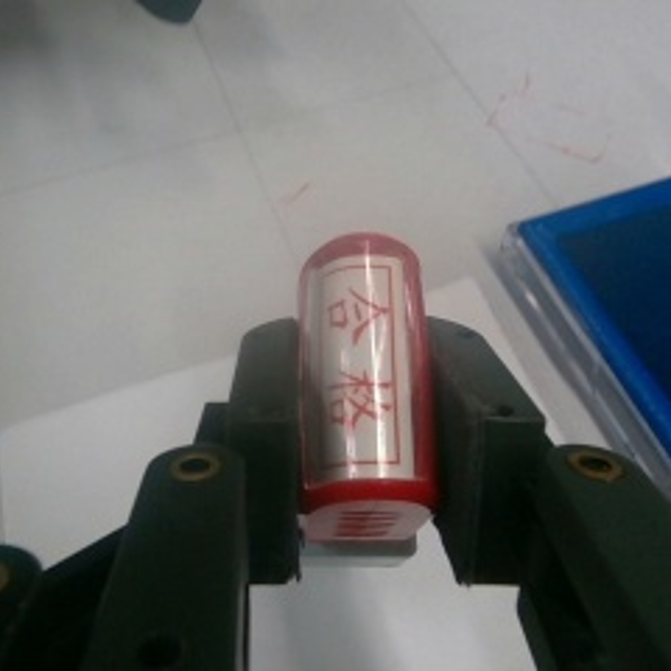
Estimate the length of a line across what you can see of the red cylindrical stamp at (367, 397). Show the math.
True size ≈ 4.7 cm
Edge pixels: (364, 233), (370, 540)
Size in pixels = √((370 − 364)² + (540 − 233)²) = 307 px
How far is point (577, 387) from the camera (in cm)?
17.3
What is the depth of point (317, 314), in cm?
9.4
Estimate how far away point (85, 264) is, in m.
0.205
